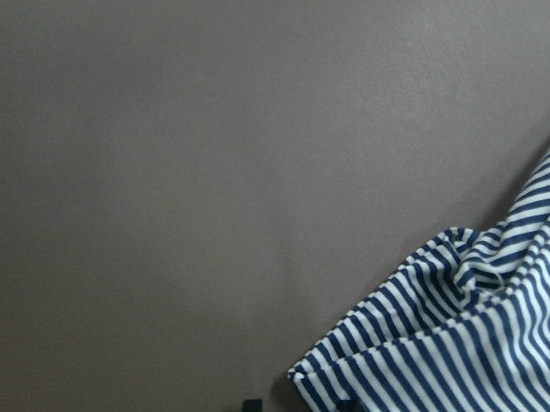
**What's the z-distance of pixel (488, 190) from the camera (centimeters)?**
19.7 cm

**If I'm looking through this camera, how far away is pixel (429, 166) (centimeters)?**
19.4 cm

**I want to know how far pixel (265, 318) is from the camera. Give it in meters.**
0.167 m

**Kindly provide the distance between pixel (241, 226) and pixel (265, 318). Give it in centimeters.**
4.0 cm

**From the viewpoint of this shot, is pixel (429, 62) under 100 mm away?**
No

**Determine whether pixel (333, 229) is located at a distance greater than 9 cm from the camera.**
Yes

